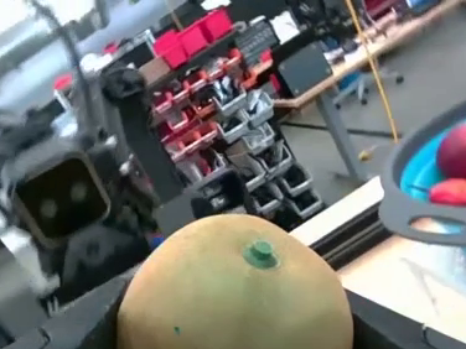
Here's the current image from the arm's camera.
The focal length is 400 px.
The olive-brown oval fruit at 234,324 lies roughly 0.04 m from the fingertips.
